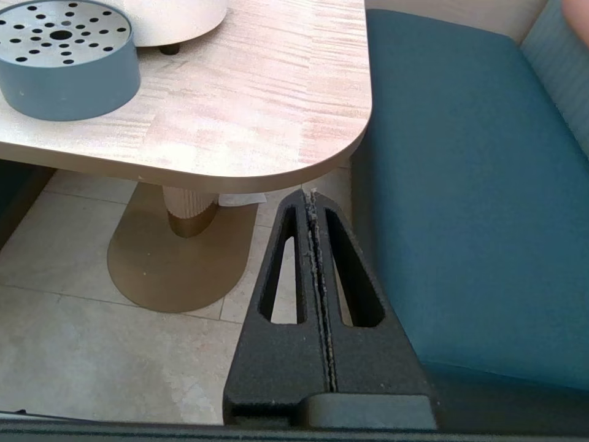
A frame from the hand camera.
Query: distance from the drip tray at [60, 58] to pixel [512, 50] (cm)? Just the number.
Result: 130.8
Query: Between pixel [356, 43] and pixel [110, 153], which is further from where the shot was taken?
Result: pixel [356, 43]
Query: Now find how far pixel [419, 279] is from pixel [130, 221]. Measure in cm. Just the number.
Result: 85.9
